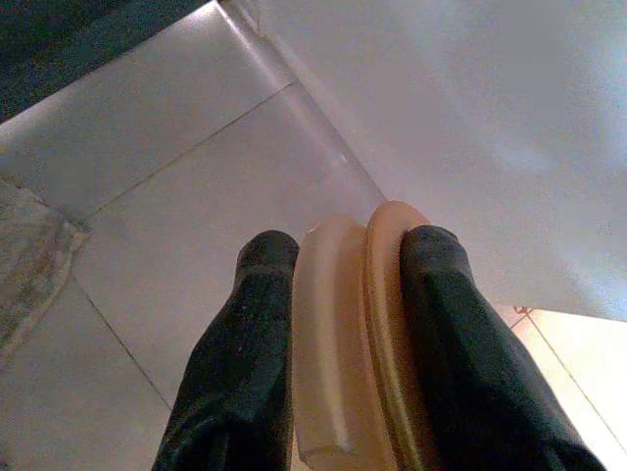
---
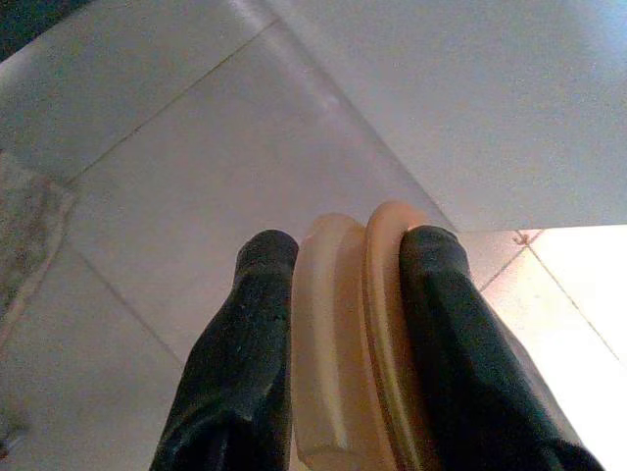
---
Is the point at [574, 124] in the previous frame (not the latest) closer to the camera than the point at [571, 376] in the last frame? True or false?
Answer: True
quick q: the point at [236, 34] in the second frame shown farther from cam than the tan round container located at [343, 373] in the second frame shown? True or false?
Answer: True
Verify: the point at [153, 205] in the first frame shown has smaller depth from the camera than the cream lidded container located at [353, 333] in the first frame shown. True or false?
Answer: False
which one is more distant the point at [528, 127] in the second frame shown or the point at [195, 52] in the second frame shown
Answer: The point at [195, 52] in the second frame shown
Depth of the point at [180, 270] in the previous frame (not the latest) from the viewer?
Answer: About 66.1 cm
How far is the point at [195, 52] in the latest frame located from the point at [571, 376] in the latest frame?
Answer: About 87.6 cm
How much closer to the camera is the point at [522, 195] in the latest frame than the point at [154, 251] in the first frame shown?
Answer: 18.0 cm
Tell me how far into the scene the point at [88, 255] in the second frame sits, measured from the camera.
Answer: About 63.5 cm
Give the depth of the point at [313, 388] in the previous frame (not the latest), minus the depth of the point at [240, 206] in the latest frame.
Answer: -59.5 cm
